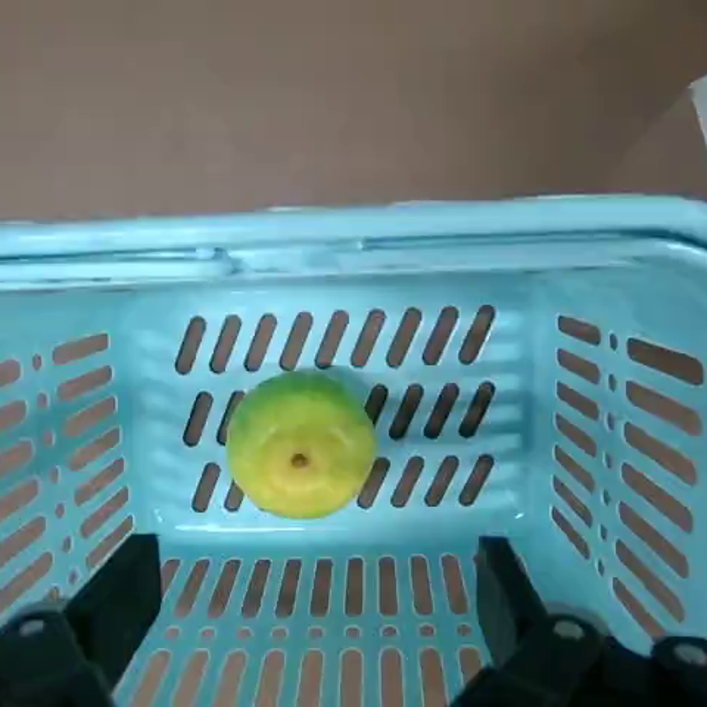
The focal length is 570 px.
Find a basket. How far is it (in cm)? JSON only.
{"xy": [467, 221], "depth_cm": 15.7}
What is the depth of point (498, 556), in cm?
12.6
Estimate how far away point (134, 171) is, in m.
0.330
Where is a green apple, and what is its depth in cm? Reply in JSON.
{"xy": [302, 447], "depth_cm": 29.4}
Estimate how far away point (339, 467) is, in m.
0.298
